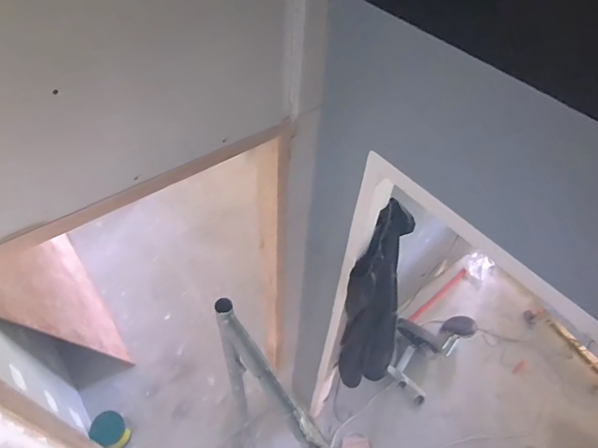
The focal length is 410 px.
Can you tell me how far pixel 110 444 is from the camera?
203.3 cm

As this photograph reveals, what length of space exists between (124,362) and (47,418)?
4.473ft

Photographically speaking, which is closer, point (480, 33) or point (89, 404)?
point (480, 33)

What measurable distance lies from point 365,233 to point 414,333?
64.71 inches

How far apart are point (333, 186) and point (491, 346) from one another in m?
1.950

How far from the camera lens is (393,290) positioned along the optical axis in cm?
127.1

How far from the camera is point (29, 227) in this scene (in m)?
0.726

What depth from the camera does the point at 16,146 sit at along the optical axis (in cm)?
68.1

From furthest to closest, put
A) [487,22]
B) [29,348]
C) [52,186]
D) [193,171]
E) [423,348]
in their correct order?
[423,348], [29,348], [193,171], [52,186], [487,22]

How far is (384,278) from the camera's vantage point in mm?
1210

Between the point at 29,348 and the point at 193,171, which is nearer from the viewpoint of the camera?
the point at 193,171

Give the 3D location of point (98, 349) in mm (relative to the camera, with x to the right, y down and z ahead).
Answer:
(-1125, 705, 2283)

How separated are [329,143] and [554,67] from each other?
540 mm

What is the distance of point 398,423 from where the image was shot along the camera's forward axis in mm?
2308

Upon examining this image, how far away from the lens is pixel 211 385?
251.1 centimetres

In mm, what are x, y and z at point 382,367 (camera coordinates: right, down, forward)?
(349, 597, 1697)

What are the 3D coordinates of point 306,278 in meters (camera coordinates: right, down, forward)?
(0.028, 0.210, 1.556)

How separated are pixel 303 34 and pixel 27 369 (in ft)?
5.977

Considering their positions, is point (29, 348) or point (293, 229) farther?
point (29, 348)

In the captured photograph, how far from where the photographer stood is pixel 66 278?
2392 millimetres

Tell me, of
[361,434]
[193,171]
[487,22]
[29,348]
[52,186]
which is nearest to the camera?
[487,22]

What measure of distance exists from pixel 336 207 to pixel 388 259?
0.214 metres

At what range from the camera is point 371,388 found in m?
2.366
